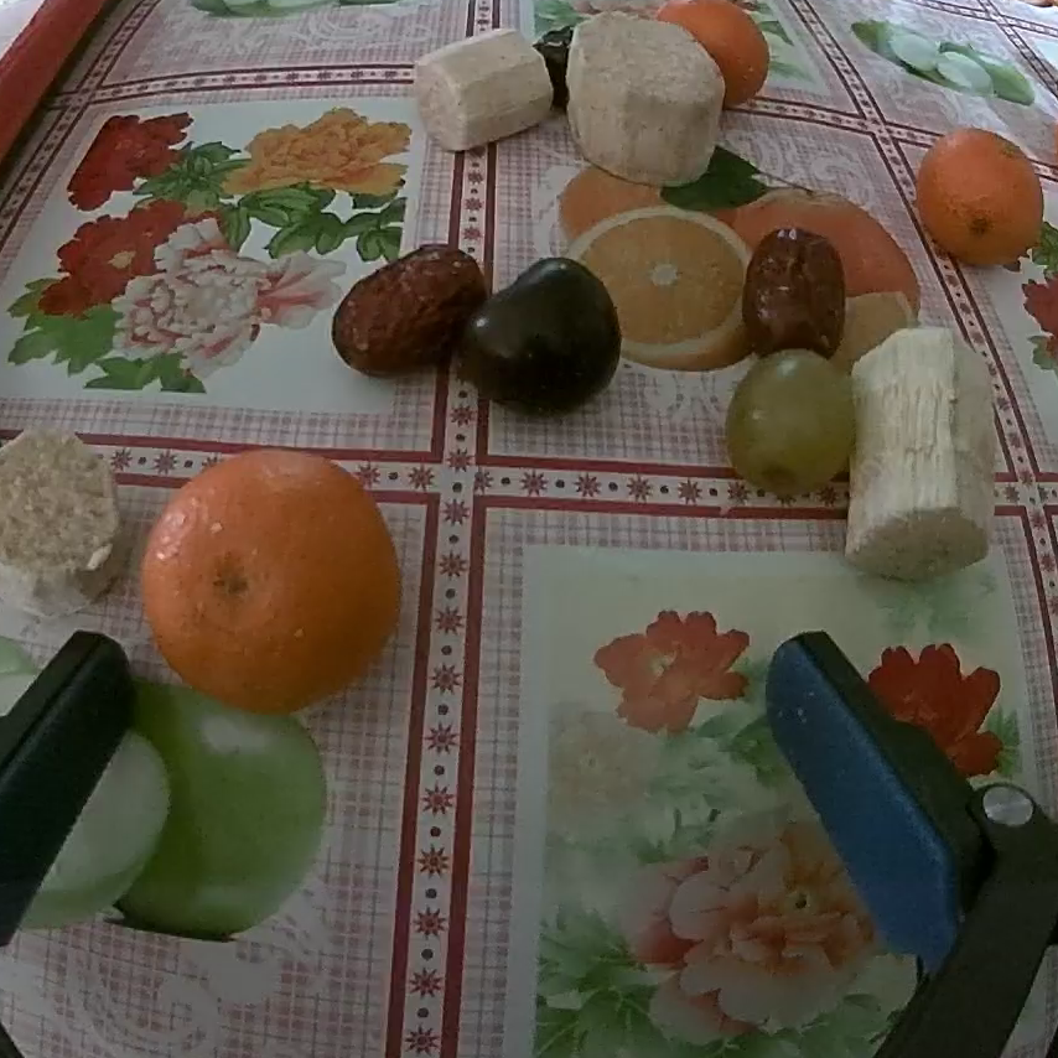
* **farther item, the green grape at 793,429 vs the orange at 270,563:** The green grape.
* **estimated width of the dark round fruit at 538,345:** 0.03 m.
* **depth reading for the dark round fruit at 538,345:** 0.12 m.
